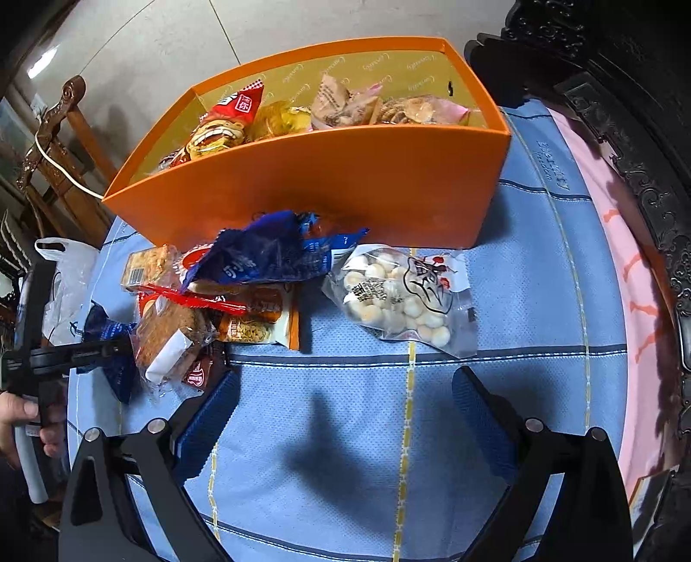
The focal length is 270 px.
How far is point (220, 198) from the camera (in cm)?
16.3
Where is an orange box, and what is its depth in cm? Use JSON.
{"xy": [418, 186], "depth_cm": 14.0}
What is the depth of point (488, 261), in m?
0.19
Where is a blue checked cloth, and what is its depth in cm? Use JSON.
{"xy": [305, 479], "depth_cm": 15.5}
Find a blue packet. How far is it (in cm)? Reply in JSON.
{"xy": [274, 250], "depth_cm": 13.1}
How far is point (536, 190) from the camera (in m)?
0.21
